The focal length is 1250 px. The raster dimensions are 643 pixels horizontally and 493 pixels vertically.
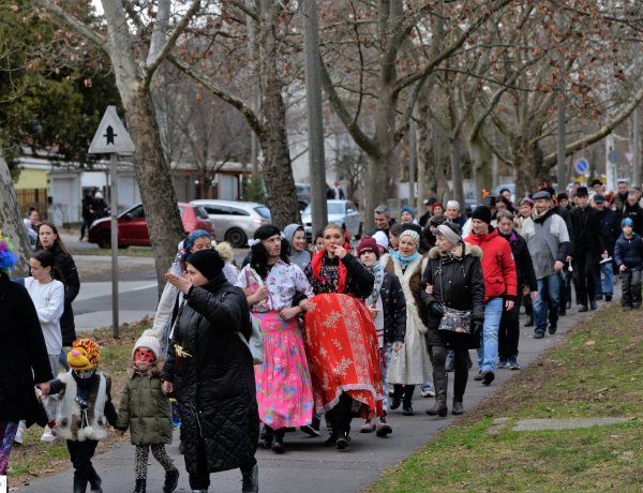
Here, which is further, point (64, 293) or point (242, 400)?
point (64, 293)

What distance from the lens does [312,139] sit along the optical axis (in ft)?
50.0

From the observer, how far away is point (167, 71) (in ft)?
94.1

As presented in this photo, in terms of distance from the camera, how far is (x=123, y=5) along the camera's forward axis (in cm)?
1677

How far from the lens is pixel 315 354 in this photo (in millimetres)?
10016

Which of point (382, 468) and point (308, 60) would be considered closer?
point (382, 468)

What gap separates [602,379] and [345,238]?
3898 mm

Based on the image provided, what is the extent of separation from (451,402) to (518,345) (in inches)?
137

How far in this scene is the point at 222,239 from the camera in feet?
141

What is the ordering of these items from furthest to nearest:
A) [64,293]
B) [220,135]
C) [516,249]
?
[220,135] → [516,249] → [64,293]

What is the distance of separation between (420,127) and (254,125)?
54.0 ft

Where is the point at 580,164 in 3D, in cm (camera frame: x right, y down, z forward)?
(976, -309, 4722)

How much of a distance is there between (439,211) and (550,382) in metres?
6.03

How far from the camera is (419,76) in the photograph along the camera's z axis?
2052 cm

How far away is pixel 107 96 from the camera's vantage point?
38156mm

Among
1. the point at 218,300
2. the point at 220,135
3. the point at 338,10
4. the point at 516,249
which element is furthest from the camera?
the point at 220,135

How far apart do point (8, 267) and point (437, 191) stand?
3265cm

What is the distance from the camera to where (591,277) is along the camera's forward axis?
20.7 metres

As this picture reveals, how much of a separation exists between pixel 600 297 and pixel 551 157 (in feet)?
60.2

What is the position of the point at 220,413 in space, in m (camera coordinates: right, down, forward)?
(-0.60, 0.99, 7.41)

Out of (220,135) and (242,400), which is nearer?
(242,400)

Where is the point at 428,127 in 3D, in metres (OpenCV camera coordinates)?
(2.94, -3.30, 34.56)

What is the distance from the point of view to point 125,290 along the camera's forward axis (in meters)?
26.2
